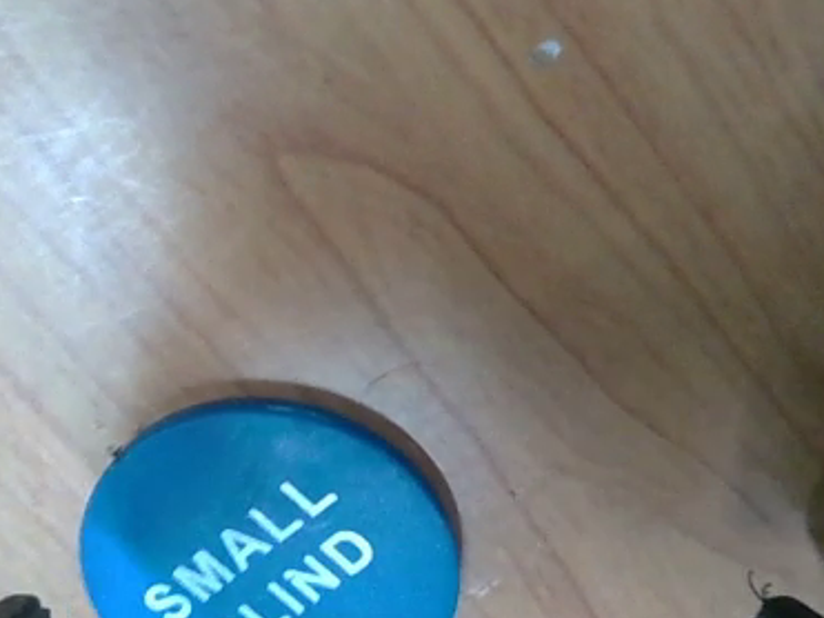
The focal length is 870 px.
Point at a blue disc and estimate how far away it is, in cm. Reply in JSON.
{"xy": [269, 556], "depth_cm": 10.8}
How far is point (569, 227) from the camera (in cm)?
9.4
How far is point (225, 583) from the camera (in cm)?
11.0
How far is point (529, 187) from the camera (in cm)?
9.3
